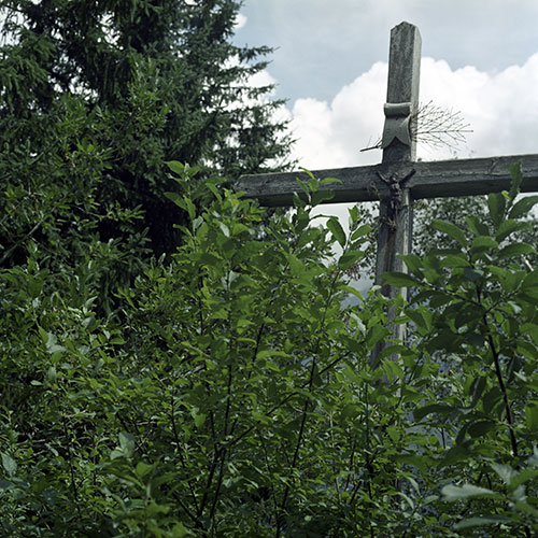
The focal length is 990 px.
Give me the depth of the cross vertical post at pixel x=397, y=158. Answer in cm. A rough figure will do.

476 centimeters

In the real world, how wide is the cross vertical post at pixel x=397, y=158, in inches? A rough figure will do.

5 inches

